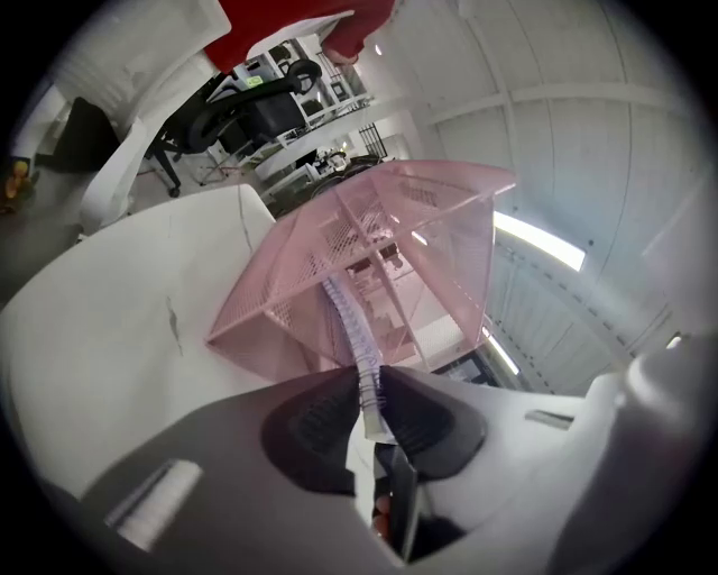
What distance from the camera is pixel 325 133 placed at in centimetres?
191.8

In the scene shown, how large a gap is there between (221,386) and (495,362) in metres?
5.382

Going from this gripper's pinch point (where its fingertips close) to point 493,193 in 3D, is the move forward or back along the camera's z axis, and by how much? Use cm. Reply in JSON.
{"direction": "back", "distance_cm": 3.2}

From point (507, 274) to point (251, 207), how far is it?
335.3cm

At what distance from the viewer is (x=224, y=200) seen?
0.203 metres

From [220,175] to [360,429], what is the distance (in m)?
2.211

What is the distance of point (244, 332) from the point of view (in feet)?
0.501

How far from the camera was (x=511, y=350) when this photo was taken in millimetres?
2727

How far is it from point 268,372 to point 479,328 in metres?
0.254

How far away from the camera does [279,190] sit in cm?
189.0

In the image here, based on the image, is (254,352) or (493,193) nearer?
(493,193)

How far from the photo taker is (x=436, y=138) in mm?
2164

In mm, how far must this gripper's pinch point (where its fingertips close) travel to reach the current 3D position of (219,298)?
164

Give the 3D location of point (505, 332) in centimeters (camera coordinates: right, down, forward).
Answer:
(315.7, 105.3, 299.3)

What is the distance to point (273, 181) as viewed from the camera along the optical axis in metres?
2.454

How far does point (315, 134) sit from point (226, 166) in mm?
1322

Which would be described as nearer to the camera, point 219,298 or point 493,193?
point 493,193

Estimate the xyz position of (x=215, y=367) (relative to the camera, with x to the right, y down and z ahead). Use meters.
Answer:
(-0.124, 0.070, 0.108)

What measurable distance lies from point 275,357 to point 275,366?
0.41 inches

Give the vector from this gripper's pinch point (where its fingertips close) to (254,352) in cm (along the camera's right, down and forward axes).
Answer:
(-12.2, 1.7, 4.5)

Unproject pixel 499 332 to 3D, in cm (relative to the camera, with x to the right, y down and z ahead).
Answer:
(308.3, 107.0, 309.5)

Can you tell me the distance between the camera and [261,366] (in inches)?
6.11

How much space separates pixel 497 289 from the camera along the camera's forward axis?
9.043ft
